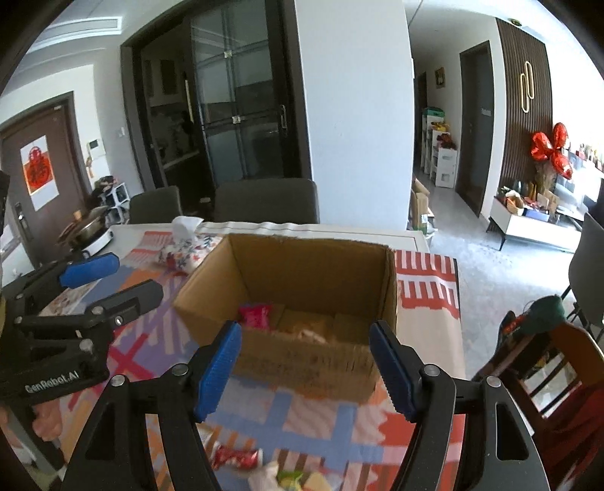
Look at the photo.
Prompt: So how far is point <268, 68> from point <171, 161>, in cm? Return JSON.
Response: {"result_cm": 150.2}

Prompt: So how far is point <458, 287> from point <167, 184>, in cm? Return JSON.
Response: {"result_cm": 243.6}

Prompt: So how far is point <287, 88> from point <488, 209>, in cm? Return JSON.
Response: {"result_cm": 223.2}

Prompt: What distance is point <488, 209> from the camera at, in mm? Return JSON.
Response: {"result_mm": 1860}

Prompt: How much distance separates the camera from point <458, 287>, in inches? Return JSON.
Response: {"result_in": 16.4}

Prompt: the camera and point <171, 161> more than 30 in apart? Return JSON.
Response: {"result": true}

